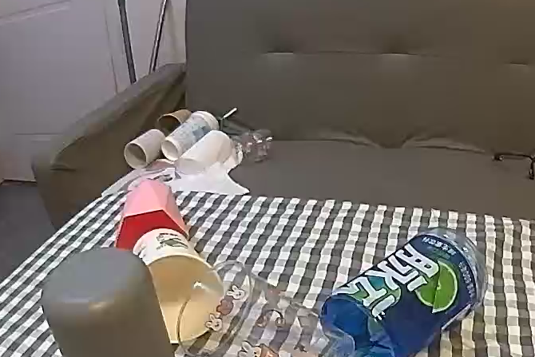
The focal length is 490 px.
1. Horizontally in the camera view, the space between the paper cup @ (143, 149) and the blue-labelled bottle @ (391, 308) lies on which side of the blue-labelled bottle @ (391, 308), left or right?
left
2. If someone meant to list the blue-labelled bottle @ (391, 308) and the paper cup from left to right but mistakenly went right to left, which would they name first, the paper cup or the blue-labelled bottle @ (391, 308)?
the blue-labelled bottle
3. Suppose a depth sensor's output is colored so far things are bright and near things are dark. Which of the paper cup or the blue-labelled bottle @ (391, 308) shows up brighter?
the paper cup
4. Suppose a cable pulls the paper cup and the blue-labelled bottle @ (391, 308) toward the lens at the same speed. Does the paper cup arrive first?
no
